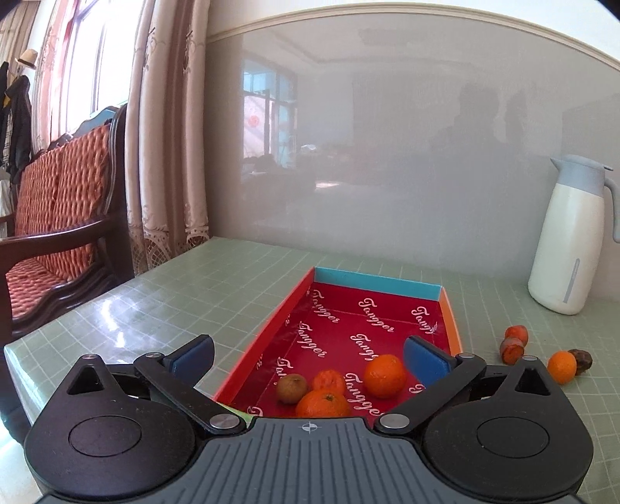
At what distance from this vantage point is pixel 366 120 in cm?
50.7

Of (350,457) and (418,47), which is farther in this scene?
(418,47)

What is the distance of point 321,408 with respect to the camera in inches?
7.28

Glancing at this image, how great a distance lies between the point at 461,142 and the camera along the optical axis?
0.45 m

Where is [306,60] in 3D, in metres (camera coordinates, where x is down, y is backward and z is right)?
(-0.443, -0.503, -0.007)

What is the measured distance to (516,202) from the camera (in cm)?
44.1

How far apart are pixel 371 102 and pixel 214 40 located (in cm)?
45.9

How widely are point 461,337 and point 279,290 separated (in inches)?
10.41

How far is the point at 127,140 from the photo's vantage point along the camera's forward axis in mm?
537

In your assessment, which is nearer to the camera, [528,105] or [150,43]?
[528,105]

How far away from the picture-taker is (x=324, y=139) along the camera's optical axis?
55.1cm

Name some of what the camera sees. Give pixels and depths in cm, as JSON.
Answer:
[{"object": "brownish fruit", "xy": [291, 389], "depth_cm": 22.0}]

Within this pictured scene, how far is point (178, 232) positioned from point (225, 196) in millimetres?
149

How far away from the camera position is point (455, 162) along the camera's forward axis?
0.47 metres

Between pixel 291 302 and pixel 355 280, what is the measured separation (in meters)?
0.10

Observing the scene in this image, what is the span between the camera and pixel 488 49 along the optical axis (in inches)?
13.96

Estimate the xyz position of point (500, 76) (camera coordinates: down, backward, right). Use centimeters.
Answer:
(-36.5, -36.8, 36.2)

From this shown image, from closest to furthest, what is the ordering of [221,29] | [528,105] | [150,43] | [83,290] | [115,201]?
[528,105] < [150,43] < [221,29] < [83,290] < [115,201]
